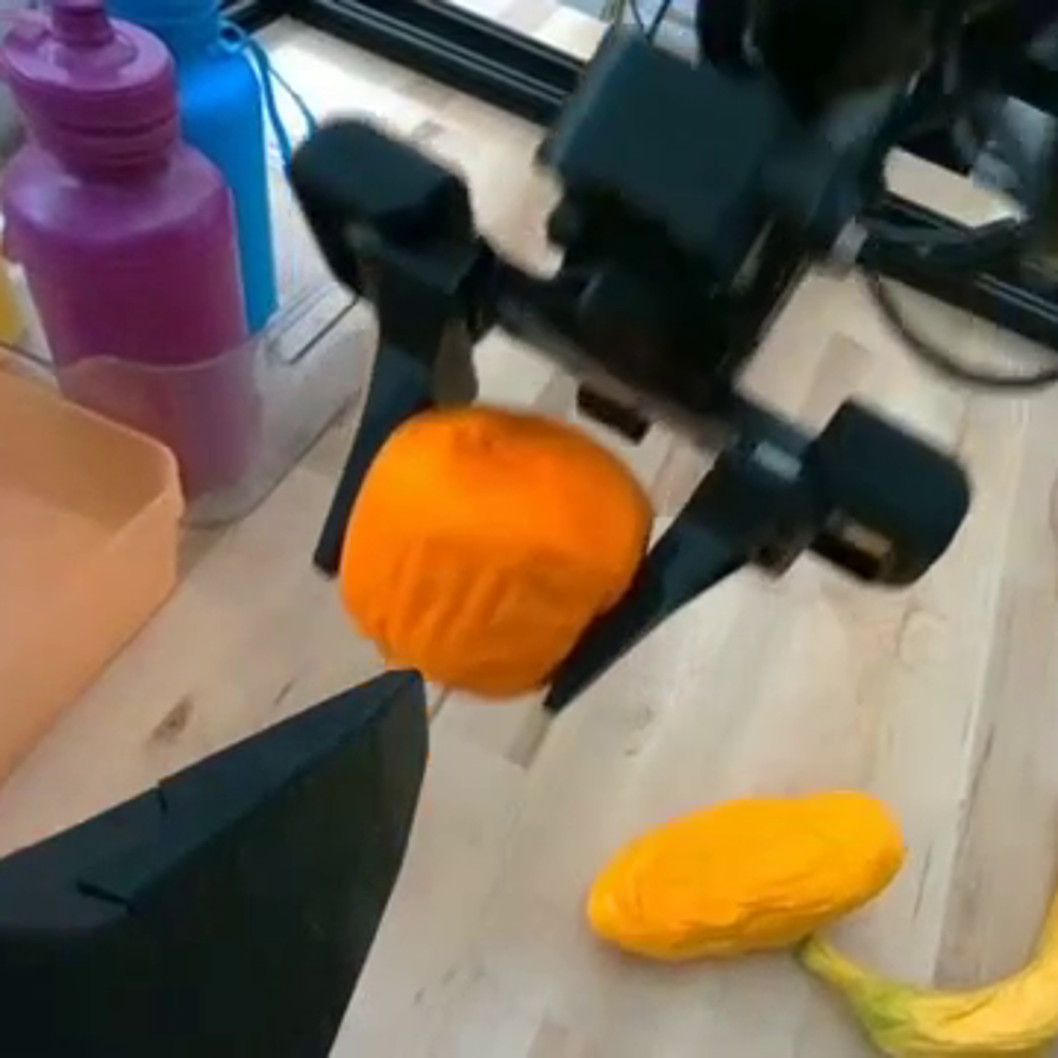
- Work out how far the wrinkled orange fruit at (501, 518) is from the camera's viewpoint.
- approximately 20.5 centimeters
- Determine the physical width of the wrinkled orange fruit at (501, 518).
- approximately 6.3 centimeters
